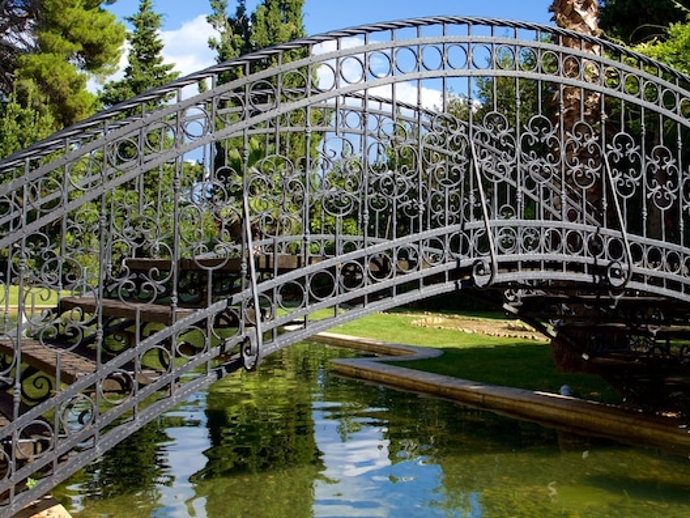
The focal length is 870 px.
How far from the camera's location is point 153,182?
1473 cm

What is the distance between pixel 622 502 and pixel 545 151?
601 cm

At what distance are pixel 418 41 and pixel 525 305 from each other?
2.90 metres

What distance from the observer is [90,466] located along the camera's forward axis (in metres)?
7.40

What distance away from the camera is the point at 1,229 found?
13062 millimetres

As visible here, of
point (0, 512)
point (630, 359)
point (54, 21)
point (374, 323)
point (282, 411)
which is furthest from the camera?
point (54, 21)

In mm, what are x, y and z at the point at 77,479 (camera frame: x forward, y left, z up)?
(6952, 2041, -1686)

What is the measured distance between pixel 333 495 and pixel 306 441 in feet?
5.79

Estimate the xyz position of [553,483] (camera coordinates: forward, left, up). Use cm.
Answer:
(664, -160, -171)

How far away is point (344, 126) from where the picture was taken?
610 cm

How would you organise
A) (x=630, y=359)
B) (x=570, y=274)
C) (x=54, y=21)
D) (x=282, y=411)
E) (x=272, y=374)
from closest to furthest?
(x=570, y=274)
(x=630, y=359)
(x=282, y=411)
(x=272, y=374)
(x=54, y=21)

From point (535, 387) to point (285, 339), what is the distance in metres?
5.74

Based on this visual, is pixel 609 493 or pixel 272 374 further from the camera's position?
pixel 272 374

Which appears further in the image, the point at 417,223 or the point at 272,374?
the point at 272,374

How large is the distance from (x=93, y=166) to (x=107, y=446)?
1933 mm

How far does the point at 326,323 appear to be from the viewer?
5.02 metres

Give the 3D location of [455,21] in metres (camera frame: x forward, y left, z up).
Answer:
(5.94, -0.77, 1.65)

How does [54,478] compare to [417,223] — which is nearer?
[54,478]

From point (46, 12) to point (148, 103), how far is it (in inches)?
1080

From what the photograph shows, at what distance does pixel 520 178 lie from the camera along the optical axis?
616 cm

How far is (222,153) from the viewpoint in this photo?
20.3ft

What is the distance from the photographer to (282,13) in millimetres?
34339

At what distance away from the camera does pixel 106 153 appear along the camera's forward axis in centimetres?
476
